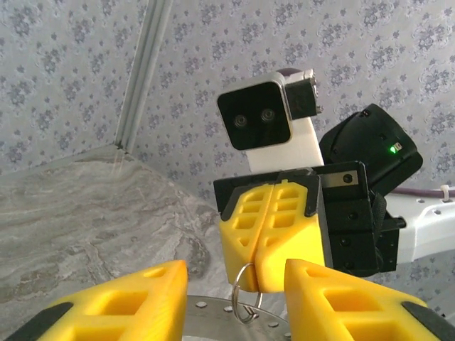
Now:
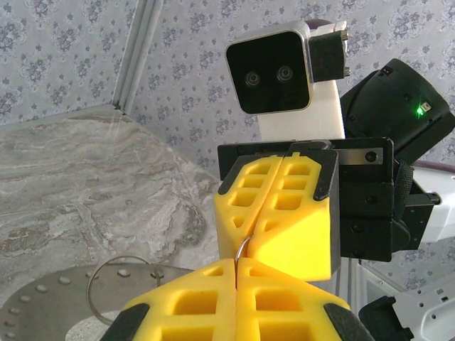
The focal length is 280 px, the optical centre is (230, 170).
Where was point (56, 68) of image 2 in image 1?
[63, 116]
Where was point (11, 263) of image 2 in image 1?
[23, 307]
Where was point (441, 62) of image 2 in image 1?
[419, 88]
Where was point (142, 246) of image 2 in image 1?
hidden
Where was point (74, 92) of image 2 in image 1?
[79, 136]
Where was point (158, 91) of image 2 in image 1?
[157, 129]
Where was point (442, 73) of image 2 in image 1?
[421, 98]
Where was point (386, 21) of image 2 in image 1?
[363, 55]
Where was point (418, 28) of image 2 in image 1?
[393, 59]
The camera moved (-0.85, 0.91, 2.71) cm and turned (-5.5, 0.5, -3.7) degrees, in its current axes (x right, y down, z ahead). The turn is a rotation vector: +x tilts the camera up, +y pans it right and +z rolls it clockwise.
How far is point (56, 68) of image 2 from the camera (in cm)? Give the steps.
Match in image 1: (63, 116)
Lens distortion: small
Without the rotation = (63, 116) rotated by (5.5, -0.5, 3.7) degrees = (60, 76)
Parallax in y = 76 - 68 = 8 px, too small to triangulate
Estimated depth: about 59.0 cm
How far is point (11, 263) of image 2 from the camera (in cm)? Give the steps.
Match in image 1: (23, 307)
Lens distortion: small
Without the rotation = (23, 307) rotated by (5.5, -0.5, 3.7) degrees = (20, 263)
Parallax in x = 20 - 11 = 9 px, too small to triangulate
Estimated depth: about 35.9 cm
